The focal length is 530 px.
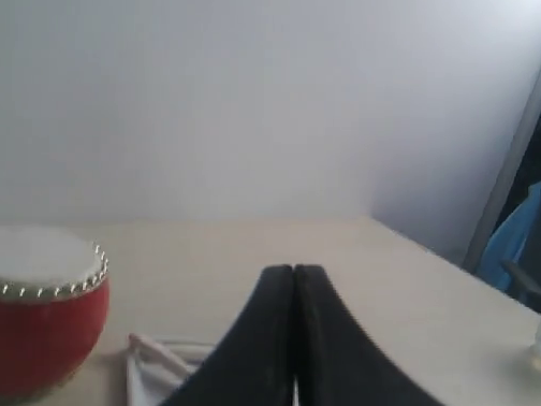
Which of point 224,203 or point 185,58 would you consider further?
point 224,203

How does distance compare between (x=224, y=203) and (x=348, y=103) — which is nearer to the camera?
(x=224, y=203)

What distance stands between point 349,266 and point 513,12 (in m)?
0.762

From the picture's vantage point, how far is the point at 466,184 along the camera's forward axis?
1386 millimetres

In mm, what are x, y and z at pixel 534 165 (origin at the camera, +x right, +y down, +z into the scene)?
(1013, -143, 2008)

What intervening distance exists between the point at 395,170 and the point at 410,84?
0.648ft

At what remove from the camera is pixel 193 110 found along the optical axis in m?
0.782

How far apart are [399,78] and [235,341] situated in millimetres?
1021

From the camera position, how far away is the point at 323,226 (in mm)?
1024

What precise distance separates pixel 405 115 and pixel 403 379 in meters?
1.077

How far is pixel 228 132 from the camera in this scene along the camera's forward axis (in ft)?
2.750

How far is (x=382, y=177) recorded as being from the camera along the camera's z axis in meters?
1.143

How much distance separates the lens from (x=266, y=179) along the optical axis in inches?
36.85

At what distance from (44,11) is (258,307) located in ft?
2.025

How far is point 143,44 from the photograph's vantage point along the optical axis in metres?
0.691

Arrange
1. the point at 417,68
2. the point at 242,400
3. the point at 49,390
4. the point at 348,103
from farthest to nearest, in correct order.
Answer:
the point at 417,68, the point at 348,103, the point at 49,390, the point at 242,400

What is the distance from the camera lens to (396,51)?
99.5 cm

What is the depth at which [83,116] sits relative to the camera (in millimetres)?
689

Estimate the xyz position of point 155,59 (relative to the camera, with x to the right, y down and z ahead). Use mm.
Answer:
(-156, -194, 710)

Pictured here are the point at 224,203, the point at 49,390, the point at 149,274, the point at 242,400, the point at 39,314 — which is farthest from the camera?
the point at 224,203

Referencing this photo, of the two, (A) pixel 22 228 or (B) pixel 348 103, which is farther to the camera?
(B) pixel 348 103

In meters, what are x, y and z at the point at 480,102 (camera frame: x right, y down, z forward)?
(0.508, -0.243, 1.255)

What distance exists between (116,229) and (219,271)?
0.158m
